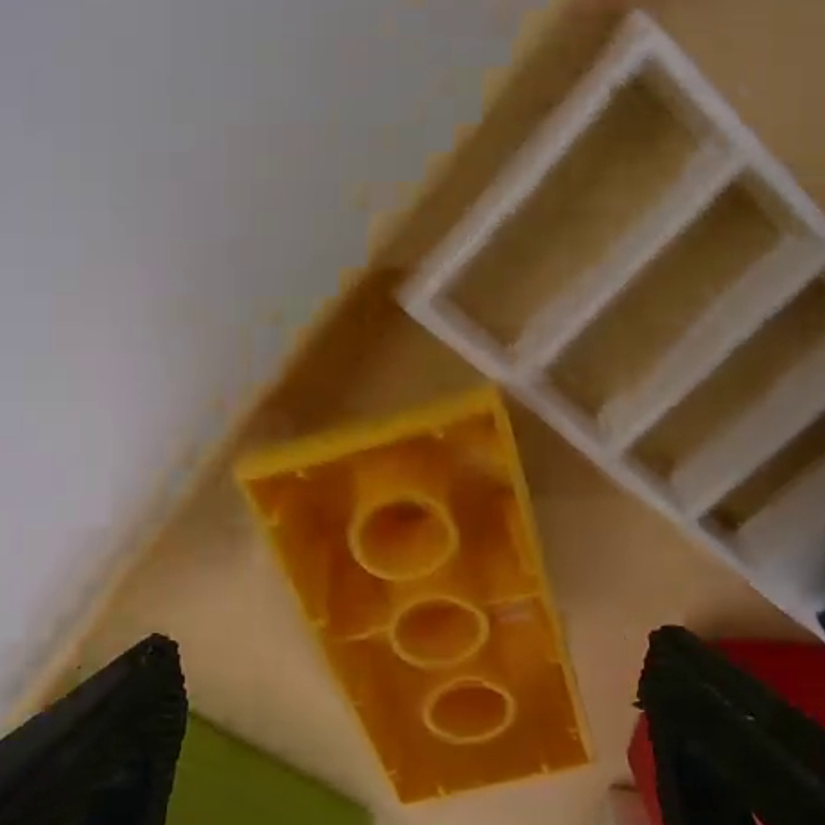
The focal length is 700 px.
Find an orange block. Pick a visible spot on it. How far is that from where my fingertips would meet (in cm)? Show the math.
Where the fingertips would meet: at (415, 671), depth ≈ 9.5 cm
Orange block: at (454, 599), depth ≈ 9.5 cm
Ahead = object depth - fingertip depth = 9.5 - 9.5 = 0.0 cm
Right of the fingertips ≈ 0.5 cm
Down from the fingertips ≈ -1.0 cm
Straight-line distance = √(ahead² + right² + down²) = √(0.0² + 0.5² + (-1.0)²) = 1.1 cm
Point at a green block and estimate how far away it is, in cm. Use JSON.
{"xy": [255, 790], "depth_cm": 13.5}
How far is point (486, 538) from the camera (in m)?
0.100
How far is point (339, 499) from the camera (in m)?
0.099
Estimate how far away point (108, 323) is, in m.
0.099
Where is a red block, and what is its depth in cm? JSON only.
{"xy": [820, 686], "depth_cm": 12.4}
